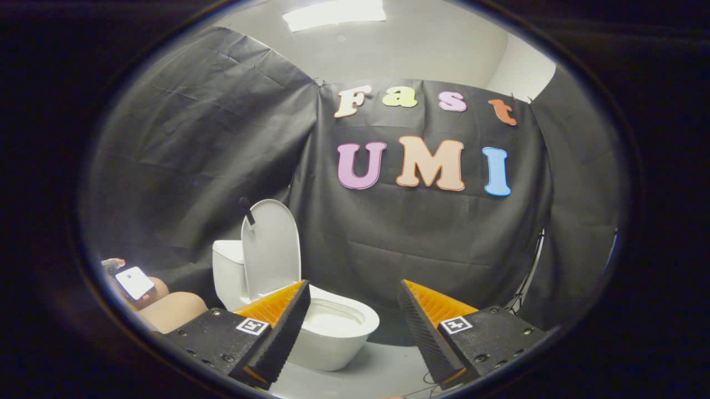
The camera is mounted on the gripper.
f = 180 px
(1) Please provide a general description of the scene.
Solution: A wide-angle view shows a white toilet with its lid raised, standing in front of dark hanging fabric decorated with colourful letters. The two jaws of a gripper, with orange inner parts, extend into the lower part of the view. At the left, part of a person is visible beside a device with a lit screen.
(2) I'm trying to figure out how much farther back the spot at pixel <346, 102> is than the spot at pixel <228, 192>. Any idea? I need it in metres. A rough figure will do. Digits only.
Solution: 0.36
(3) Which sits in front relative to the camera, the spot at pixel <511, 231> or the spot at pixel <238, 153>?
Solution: spot at pixel <511, 231>
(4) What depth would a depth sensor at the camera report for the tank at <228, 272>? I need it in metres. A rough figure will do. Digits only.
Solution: 0.50
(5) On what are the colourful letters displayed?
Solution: On a black fabric backdrop.
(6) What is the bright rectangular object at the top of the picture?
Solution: A ceiling light.
